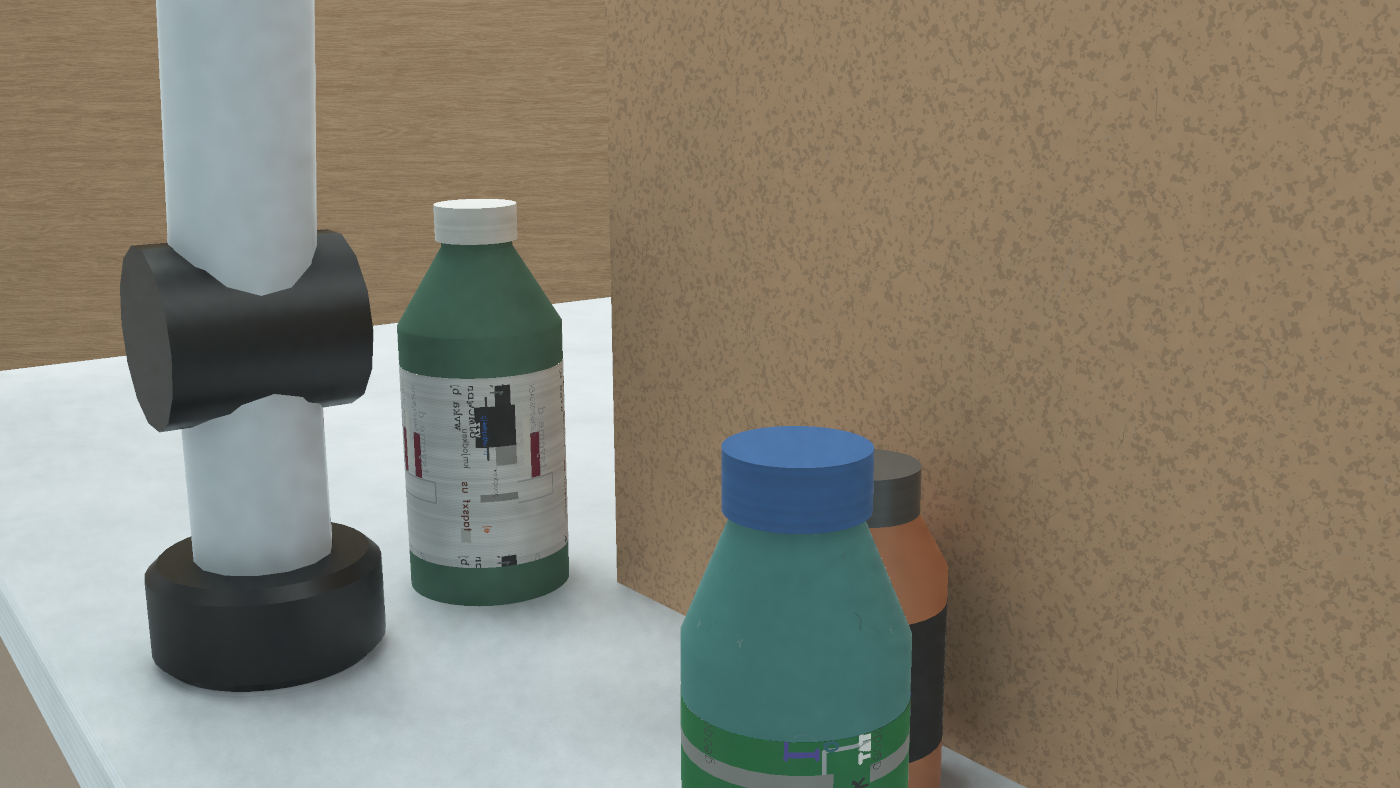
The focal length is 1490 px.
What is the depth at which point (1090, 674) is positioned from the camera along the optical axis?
39.2cm

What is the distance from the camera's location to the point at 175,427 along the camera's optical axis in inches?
18.45

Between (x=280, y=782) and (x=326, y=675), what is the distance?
68 mm

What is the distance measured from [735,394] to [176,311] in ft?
0.583

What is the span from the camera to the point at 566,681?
485 mm

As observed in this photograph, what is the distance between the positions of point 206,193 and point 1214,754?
1.060 feet

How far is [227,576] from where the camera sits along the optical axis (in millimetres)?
482

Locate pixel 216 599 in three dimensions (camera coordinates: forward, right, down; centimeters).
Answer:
(46.9, -15.3, 6.5)

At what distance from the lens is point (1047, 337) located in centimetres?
38.6

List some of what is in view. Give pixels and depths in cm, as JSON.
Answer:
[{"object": "bottle", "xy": [795, 626], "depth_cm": 28.0}]

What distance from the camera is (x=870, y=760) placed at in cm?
28.7

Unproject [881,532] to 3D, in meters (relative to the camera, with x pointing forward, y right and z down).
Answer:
(0.389, 0.048, 0.036)

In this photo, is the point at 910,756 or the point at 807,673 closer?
the point at 807,673

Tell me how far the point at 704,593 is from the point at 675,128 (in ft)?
0.792

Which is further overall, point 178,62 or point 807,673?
point 178,62

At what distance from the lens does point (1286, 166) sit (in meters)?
0.325

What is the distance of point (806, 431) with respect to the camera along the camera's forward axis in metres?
0.302

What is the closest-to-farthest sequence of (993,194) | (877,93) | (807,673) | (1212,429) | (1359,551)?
(807,673), (1359,551), (1212,429), (993,194), (877,93)
